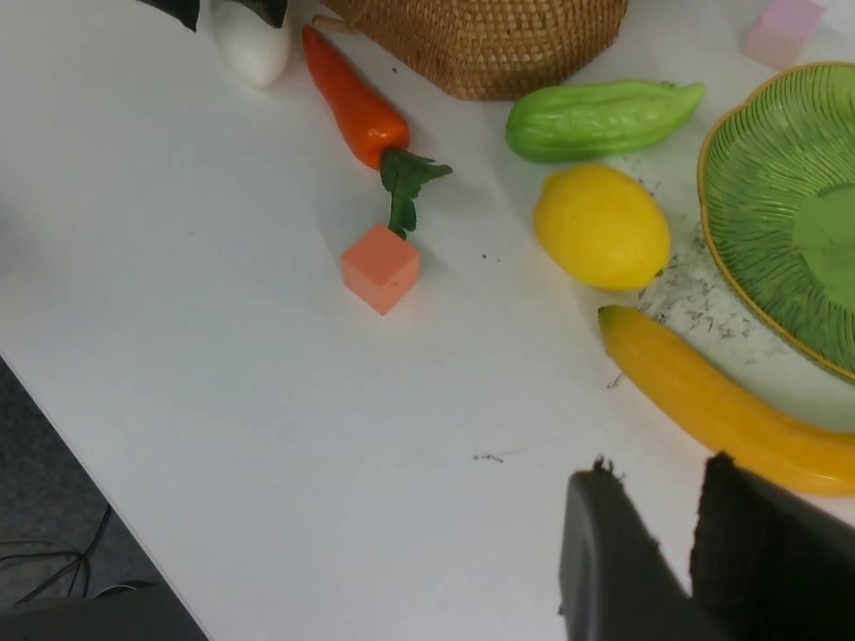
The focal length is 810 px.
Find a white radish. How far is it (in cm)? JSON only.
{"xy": [254, 45], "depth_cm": 58.8}
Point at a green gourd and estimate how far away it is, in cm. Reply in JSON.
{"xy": [574, 121], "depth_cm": 53.4}
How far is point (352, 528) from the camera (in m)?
0.457
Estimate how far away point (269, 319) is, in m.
0.524
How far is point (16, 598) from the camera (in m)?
1.357
